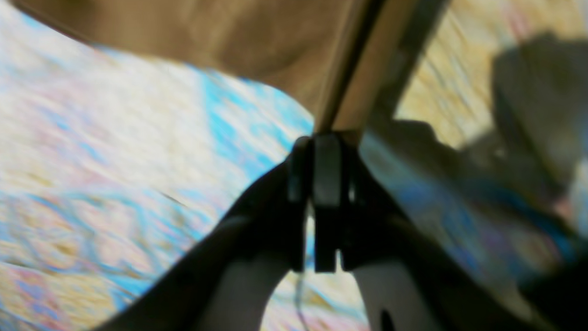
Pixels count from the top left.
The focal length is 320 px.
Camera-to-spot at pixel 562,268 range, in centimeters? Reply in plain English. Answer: Roughly 12.4 cm.
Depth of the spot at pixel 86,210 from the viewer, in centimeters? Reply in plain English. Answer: Its depth is about 30.5 cm.
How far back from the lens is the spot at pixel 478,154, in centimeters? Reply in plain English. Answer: Depth: 13.2 cm.
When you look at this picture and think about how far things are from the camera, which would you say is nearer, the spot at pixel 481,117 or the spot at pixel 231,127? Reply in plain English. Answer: It looks like the spot at pixel 481,117 is nearer.
